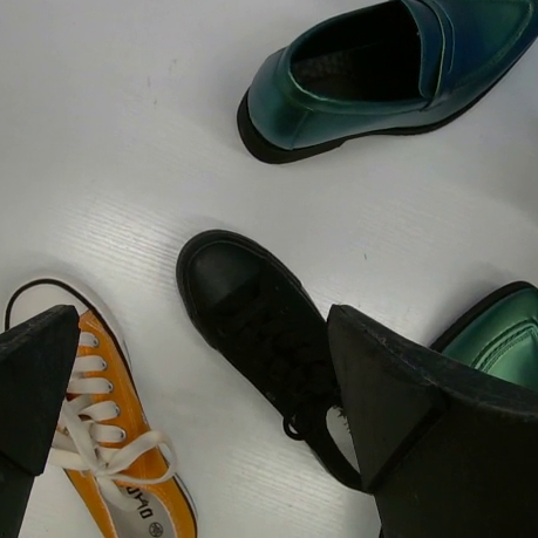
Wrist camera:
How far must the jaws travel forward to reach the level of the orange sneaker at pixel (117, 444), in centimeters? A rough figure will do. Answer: 2 cm
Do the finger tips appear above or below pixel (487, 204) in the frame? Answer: below
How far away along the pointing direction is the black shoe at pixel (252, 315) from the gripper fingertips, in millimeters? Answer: 104 mm
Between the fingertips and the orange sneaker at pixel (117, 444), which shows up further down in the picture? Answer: the orange sneaker at pixel (117, 444)
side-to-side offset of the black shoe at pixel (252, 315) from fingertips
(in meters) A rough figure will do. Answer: right by 0.03 m
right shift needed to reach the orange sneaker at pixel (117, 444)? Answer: no
